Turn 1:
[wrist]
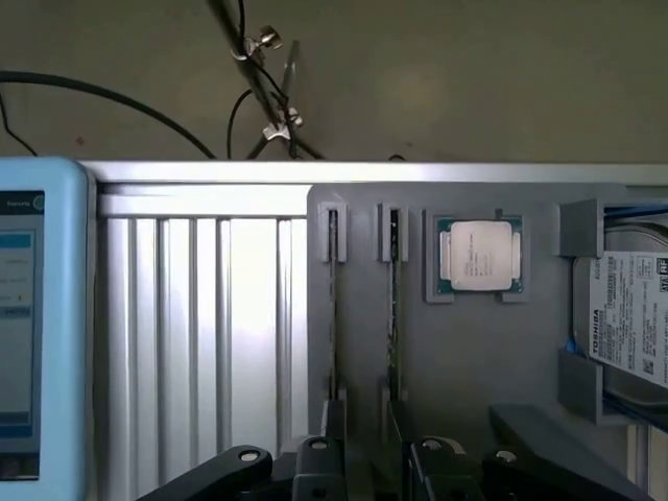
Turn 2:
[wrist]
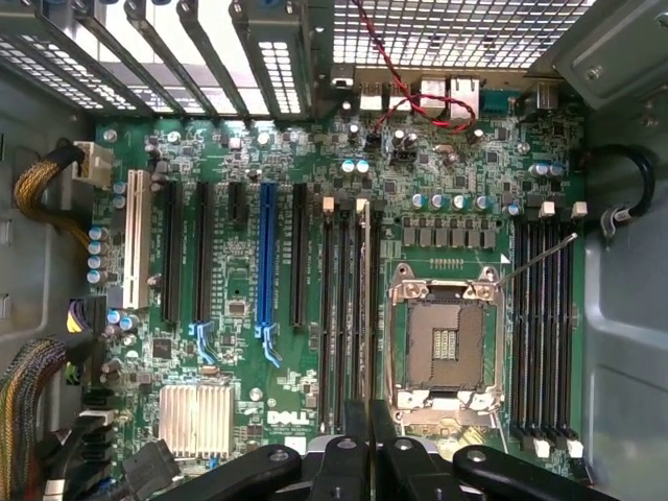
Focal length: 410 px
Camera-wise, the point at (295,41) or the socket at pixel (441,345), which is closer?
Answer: The point at (295,41)
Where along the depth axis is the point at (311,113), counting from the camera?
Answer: 0.259 m
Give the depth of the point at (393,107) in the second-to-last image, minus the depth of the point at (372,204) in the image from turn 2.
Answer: 0.862 m
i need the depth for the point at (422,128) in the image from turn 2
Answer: 0.270 m
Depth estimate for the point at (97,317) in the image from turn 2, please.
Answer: 0.253 m
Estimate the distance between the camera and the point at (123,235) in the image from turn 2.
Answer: 0.265 m
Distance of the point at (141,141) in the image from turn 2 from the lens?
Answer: 0.268 m
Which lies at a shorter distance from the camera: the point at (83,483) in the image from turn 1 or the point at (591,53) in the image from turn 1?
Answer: The point at (83,483) in the image from turn 1
